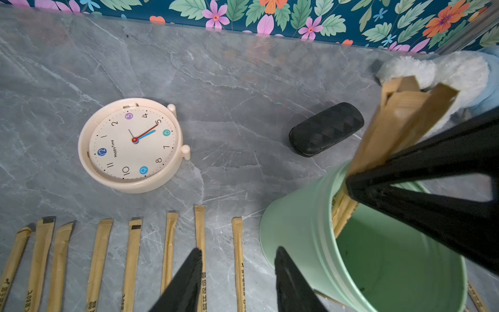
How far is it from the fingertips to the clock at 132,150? Approx. 209 millimeters.
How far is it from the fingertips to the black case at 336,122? Approx. 291 millimeters.
